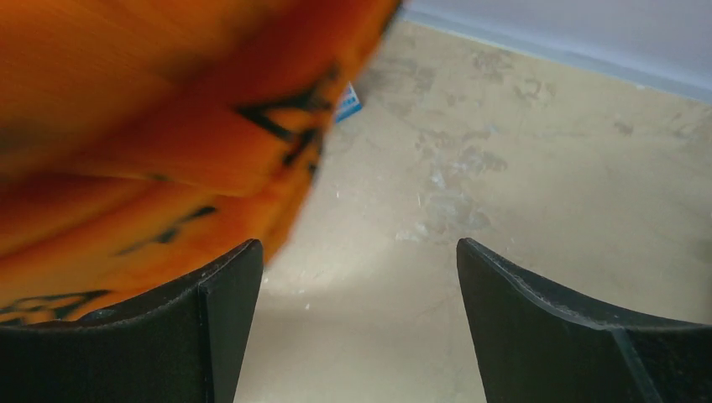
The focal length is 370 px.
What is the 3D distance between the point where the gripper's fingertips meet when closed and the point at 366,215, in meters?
0.340

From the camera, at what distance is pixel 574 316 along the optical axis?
0.229 ft

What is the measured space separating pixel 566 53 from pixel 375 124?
0.956 feet

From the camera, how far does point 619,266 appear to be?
39.2 cm

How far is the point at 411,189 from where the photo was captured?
0.489 meters

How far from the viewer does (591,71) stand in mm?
496

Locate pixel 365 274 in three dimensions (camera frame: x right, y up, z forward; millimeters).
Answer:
(3, -83, 457)

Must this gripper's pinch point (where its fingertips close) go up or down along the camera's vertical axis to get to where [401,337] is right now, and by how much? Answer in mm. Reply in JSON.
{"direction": "down", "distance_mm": 134}

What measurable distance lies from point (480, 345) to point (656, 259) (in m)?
0.383

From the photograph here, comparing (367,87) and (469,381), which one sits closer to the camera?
(469,381)

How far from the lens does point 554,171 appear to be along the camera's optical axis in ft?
1.480

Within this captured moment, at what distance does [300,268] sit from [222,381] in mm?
378

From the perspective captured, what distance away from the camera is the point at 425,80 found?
557mm

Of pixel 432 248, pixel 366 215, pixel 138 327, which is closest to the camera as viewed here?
pixel 138 327

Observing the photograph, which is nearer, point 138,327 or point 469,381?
point 138,327

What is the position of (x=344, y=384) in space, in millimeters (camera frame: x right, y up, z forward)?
(-21, -200, 411)

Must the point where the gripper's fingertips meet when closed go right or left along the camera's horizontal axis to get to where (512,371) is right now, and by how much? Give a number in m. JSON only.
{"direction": "right", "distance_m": 0.041}

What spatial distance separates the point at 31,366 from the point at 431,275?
41.3cm

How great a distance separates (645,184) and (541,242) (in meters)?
0.138

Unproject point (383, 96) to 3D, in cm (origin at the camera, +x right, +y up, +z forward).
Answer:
(3.1, 17.1, 56.3)

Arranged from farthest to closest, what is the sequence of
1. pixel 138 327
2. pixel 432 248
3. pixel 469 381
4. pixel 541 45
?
pixel 541 45, pixel 432 248, pixel 469 381, pixel 138 327

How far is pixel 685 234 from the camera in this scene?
389 millimetres

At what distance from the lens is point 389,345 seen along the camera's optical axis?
416mm

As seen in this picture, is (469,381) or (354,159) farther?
(354,159)

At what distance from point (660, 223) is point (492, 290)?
0.412m

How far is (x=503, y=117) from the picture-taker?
49.9 centimetres

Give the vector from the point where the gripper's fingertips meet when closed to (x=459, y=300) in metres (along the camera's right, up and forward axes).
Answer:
(0.113, -0.091, 0.269)
